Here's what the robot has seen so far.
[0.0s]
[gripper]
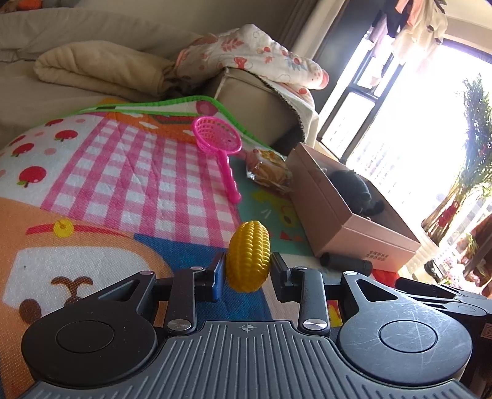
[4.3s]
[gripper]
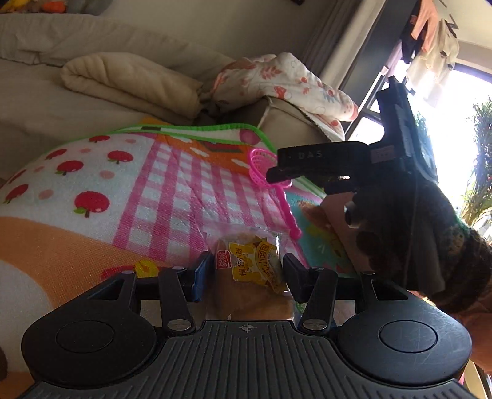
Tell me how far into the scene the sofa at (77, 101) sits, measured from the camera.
0.44m
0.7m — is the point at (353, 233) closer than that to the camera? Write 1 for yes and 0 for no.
1
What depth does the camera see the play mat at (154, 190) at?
0.21m
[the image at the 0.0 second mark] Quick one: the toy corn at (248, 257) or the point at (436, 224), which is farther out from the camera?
The point at (436, 224)
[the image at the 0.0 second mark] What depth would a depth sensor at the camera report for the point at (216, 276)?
0.11m
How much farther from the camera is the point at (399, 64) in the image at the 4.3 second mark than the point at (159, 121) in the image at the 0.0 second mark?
1.30m
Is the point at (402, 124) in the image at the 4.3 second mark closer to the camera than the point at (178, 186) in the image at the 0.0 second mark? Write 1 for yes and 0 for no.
1
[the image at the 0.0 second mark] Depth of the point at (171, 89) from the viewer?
0.61m
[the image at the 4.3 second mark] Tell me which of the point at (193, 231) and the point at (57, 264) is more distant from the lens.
The point at (193, 231)
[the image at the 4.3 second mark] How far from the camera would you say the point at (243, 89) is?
0.50m
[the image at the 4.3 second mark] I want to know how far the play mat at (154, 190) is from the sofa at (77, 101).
0.49m
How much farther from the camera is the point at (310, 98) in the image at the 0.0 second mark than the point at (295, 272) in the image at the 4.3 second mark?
0.46m
